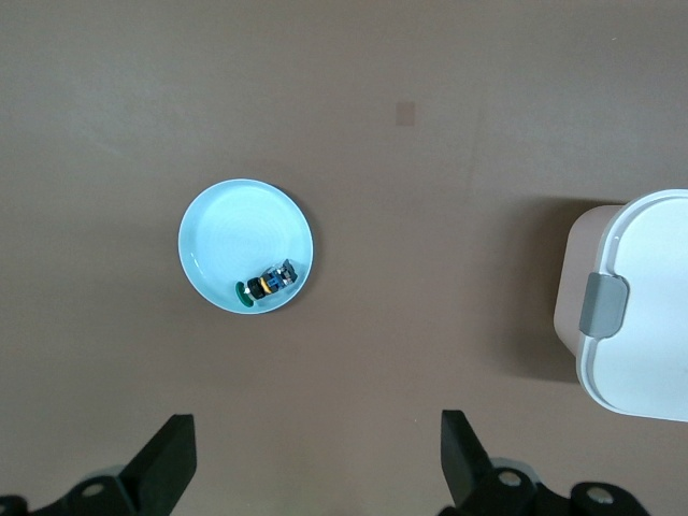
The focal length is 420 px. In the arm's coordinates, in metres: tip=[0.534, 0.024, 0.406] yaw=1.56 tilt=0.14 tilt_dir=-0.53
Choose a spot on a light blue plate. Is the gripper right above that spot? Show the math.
Light blue plate: at (242, 226)
Where the gripper would land: (360, 244)
Offset right in the image ≈ -0.162 m
Offset up in the image ≈ 0.028 m
Image right, in the arm's axes = (cos(yaw), sin(yaw)) = (cos(1.56), sin(1.56)) = (0.011, 1.000)
Image up, in the arm's axes = (-sin(yaw), cos(yaw)) = (-1.000, 0.011)
Move = offset right × image right + offset up × image up = -0.162 × (0.011, 1.000) + 0.028 × (-1.000, 0.011) = (-0.030, -0.162) m
Target = tip + move = (0.534, 0.024) + (-0.030, -0.162) = (0.504, -0.138) m
Distance to move = √((-0.030)² + (-0.162)²) = 0.165 m
Lined up (within 0.02 m)? 0.165 ≥ 0.02, so no
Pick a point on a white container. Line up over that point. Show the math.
White container: at (619, 314)
Where the gripper would land: (360, 244)
Offset right in the image ≈ 0.267 m
Offset up in the image ≈ -0.047 m
Image right, in the arm's axes = (cos(yaw), sin(yaw)) = (cos(1.56), sin(1.56)) = (0.011, 1.000)
Image up, in the arm's axes = (-sin(yaw), cos(yaw)) = (-1.000, 0.011)
Move = offset right × image right + offset up × image up = 0.267 × (0.011, 1.000) + (-0.047) × (-1.000, 0.011) = (0.050, 0.266) m
Target = tip + move = (0.534, 0.024) + (0.050, 0.266) = (0.584, 0.290) m
Distance to move = √(0.050² + 0.266²) = 0.271 m
Lined up to begin with (within 0.02 m)? 0.271 ≥ 0.02, so no
